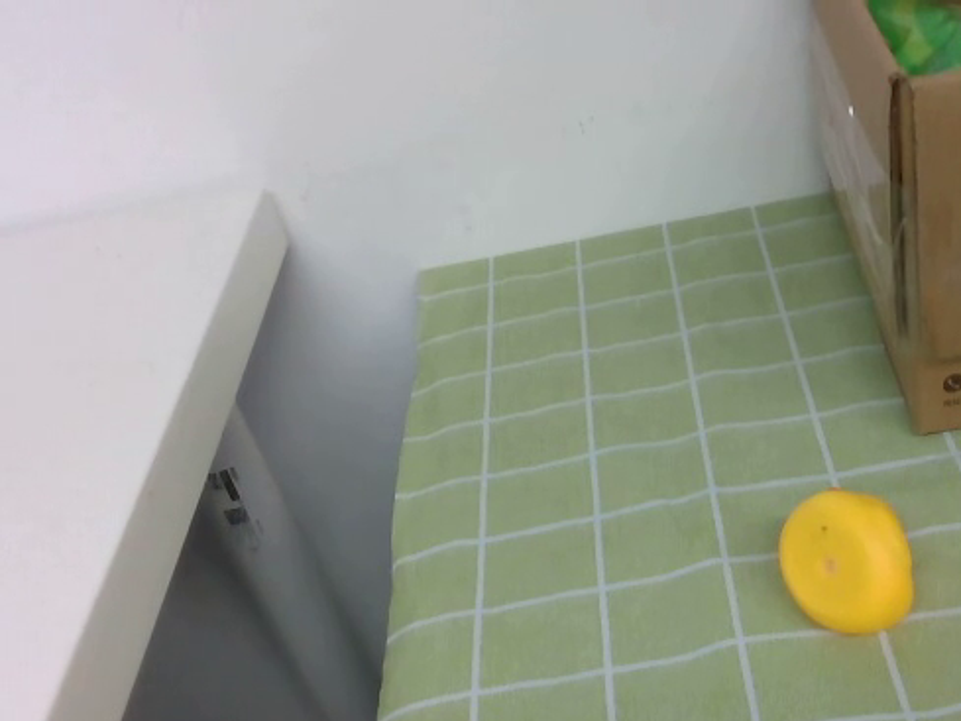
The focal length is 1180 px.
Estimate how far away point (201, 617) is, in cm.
77.6
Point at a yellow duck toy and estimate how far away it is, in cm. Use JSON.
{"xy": [846, 562], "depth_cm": 41.0}
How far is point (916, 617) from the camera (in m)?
0.420
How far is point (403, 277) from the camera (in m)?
0.709
